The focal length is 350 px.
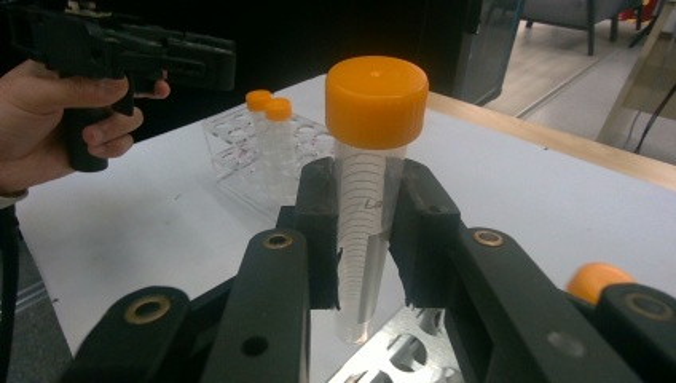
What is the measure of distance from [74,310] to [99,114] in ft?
0.505

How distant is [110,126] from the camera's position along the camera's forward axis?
0.249 m

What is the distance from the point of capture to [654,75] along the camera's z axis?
119.6 cm

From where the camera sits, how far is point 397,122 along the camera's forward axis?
6.8cm

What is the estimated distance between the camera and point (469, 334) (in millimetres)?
72

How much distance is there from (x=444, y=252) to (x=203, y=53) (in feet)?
0.639

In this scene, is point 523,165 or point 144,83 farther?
point 523,165

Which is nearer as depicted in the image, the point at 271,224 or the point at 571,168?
the point at 271,224

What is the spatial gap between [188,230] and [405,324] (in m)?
0.242

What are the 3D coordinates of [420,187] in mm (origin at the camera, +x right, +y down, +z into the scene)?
(20, -1, 85)

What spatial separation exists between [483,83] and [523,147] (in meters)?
1.569

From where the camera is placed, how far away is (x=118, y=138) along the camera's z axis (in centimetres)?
26.1

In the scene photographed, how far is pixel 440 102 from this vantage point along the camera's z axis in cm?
58.8

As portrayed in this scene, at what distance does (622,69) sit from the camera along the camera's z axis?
8.523ft

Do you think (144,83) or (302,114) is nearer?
(144,83)

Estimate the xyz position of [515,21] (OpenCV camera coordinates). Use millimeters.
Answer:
(910, -867, 1759)

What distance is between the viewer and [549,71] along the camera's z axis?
8.482ft
